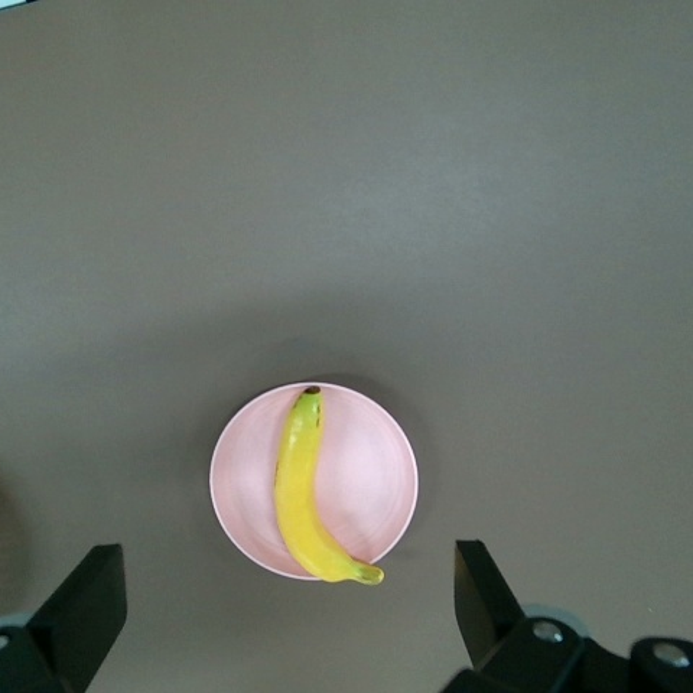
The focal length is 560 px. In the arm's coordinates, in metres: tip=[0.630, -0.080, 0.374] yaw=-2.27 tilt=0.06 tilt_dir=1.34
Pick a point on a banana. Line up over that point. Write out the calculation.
Banana: at (301, 490)
Spot straight below the gripper: (331, 355)
Offset right in the image ~ -0.029 m
Offset up in the image ~ -0.120 m
Image right, in the arm's axes = (cos(yaw), sin(yaw)) = (cos(-2.27), sin(-2.27)) = (-0.644, -0.765)
Image up, in the arm's axes = (-sin(yaw), cos(yaw)) = (0.765, -0.644)
Move = offset right * image right + offset up * image up = -0.029 * (-0.644, -0.765) + (-0.120) * (0.765, -0.644) = (-0.073, 0.099) m
Goal = tip + move = (0.630, -0.080) + (-0.073, 0.099) = (0.557, 0.019) m
Length of the move = sqrt((-0.073)**2 + 0.099**2) = 0.123 m
Lined up already (within 0.02 m)? 0.123 >= 0.02, so no
